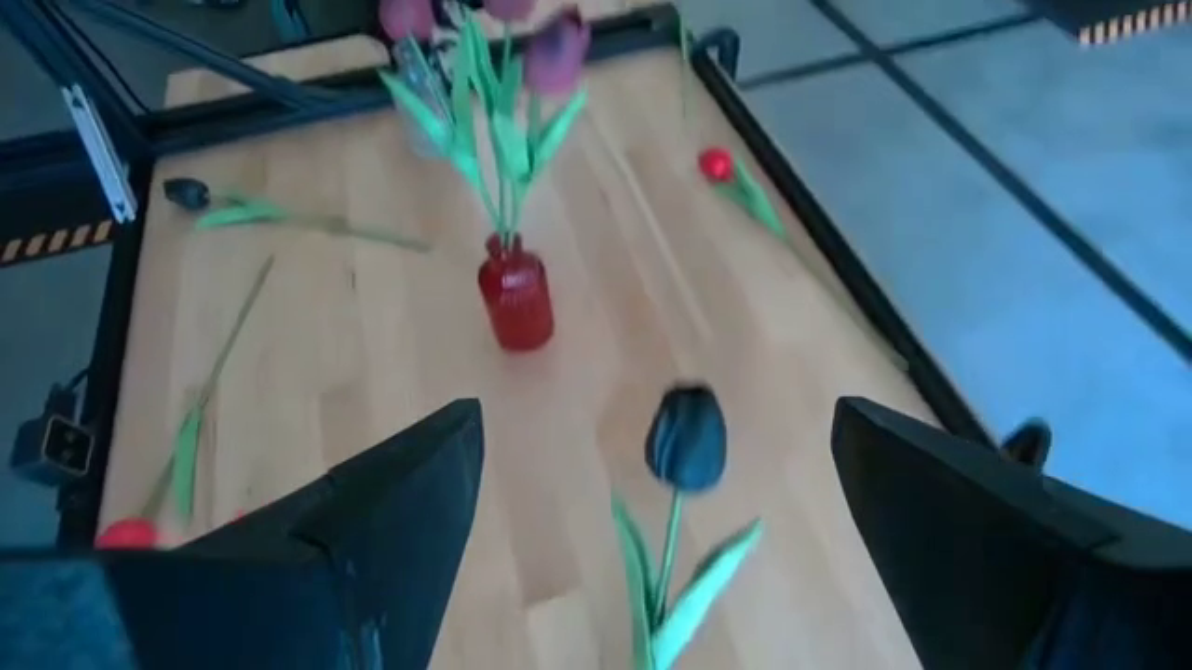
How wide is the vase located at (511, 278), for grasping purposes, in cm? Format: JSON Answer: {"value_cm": 6}
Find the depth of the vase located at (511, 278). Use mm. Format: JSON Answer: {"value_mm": 499}
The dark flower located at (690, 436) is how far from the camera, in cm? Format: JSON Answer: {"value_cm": 24}
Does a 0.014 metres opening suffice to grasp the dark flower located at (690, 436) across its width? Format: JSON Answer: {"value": false}
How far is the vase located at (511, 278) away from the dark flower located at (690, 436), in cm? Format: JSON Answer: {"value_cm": 29}
